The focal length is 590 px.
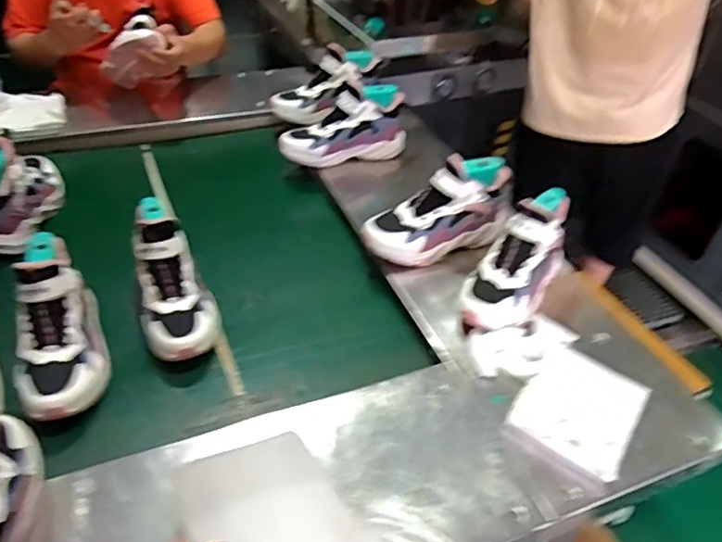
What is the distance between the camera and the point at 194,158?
47.15 inches

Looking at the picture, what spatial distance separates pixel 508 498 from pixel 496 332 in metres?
0.227

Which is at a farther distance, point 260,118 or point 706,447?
point 260,118

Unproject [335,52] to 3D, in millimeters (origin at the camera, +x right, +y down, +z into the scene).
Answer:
(-53, -461, 1219)

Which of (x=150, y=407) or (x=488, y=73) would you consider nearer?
(x=150, y=407)

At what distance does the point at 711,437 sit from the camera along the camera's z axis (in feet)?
2.533

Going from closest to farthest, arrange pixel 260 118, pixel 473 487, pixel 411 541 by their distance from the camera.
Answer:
pixel 411 541
pixel 473 487
pixel 260 118

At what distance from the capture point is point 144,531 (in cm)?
59.6

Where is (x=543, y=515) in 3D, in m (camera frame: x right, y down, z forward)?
(0.201, 0.269, 0.659)

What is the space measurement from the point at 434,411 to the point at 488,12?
1203 mm

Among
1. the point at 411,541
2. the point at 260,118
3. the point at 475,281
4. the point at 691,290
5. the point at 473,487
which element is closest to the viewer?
the point at 411,541

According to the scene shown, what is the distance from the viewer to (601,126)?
1.320 meters

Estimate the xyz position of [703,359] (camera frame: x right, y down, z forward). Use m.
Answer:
(1.078, 0.279, 1.877)

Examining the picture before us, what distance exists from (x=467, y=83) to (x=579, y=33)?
62.7 centimetres

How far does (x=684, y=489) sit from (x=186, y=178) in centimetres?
168.4

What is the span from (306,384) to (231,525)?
0.304 meters

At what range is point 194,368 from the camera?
80.2cm

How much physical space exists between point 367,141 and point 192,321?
536mm

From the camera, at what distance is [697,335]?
191.5cm

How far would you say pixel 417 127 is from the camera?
1.602m

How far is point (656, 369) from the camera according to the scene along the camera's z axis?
869 mm

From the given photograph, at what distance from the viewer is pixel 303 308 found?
929 mm

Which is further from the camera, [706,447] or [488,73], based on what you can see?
[488,73]
